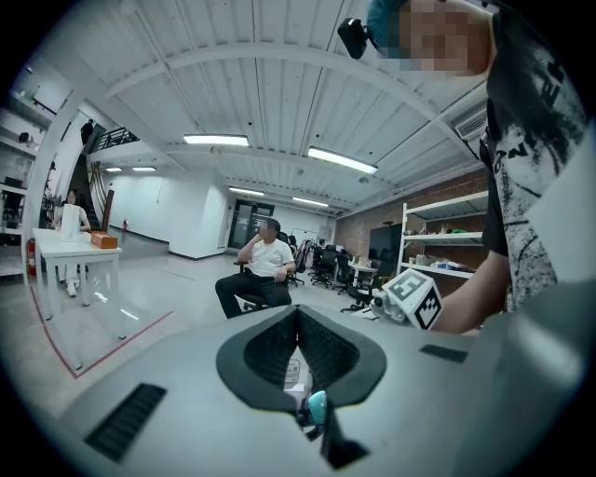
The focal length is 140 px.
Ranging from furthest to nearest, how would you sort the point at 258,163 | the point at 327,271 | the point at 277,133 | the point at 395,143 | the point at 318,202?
the point at 318,202 → the point at 327,271 → the point at 258,163 → the point at 277,133 → the point at 395,143

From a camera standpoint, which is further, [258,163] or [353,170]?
[258,163]

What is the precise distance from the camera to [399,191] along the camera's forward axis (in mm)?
2798

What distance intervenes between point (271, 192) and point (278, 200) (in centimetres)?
46.0

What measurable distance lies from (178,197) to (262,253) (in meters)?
4.090

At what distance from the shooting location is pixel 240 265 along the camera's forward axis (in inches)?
62.48

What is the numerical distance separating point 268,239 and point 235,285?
2.059 ft

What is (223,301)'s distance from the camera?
4.219ft

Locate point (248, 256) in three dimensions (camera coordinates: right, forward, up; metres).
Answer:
(-0.564, 1.583, -0.222)

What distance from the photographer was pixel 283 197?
5.057m

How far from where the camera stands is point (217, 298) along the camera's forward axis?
6.233ft

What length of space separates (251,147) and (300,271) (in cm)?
310.8

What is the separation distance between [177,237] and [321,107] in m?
4.833

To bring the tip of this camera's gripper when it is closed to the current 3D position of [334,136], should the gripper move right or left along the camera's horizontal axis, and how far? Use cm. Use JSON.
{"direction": "right", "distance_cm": 63.2}

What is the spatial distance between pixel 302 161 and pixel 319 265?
2904 millimetres

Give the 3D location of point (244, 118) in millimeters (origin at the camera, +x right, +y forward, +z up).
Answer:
(-862, 1839, 1966)

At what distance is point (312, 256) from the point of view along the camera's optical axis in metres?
3.654

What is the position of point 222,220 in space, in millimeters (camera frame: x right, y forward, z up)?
(-2856, 5014, 664)

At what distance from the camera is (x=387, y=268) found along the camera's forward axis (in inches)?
80.97

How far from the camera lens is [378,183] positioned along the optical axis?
3.006 m

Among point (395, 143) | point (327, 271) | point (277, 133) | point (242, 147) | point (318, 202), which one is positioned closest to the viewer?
point (395, 143)

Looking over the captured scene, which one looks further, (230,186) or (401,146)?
(230,186)

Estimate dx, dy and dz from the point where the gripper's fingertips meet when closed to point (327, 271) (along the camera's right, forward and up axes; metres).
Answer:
(0.883, 3.873, -0.937)

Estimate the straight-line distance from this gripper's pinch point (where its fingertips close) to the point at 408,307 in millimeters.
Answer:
160

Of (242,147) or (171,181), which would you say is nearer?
(242,147)

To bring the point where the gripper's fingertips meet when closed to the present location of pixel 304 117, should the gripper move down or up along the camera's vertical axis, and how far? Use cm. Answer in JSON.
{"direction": "up", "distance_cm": 186.3}

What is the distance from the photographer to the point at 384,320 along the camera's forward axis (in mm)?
181
